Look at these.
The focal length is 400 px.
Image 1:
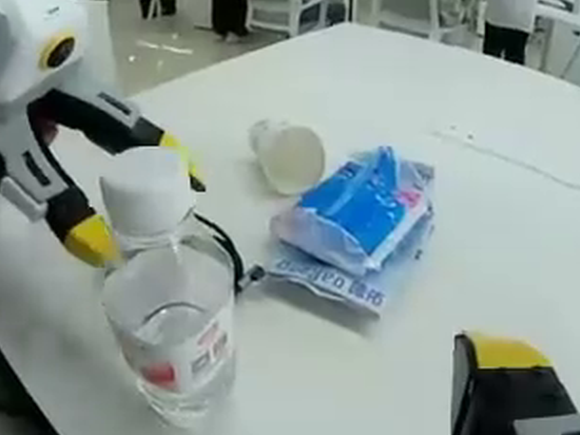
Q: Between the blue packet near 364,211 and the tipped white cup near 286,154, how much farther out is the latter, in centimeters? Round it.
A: About 6 centimeters
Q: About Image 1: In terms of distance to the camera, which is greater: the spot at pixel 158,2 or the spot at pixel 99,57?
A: The spot at pixel 158,2
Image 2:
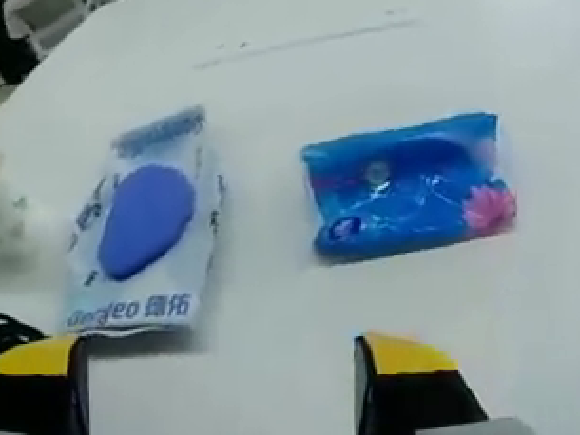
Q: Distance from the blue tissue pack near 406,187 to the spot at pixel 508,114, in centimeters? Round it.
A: About 13 centimeters
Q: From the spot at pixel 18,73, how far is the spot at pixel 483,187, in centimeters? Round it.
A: About 390 centimeters
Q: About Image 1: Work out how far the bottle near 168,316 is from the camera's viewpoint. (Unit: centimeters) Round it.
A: About 16 centimeters
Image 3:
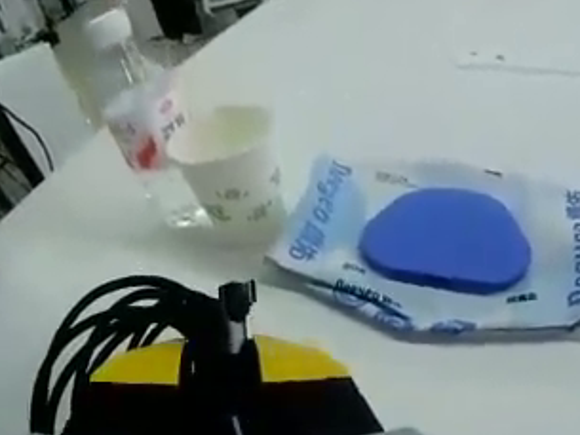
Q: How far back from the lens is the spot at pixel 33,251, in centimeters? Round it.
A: About 34 centimeters
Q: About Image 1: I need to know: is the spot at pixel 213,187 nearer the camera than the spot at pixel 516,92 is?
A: Yes
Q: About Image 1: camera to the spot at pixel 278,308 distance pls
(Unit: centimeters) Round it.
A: About 31 centimeters
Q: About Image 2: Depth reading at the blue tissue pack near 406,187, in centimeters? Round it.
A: About 25 centimeters
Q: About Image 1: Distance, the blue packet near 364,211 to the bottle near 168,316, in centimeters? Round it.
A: About 22 centimeters
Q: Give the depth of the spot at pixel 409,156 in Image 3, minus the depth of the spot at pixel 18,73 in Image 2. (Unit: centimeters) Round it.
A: -255 centimeters
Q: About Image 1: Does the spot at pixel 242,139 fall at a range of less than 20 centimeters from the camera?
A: No
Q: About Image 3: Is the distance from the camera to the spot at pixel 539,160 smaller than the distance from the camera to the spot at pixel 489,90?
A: Yes
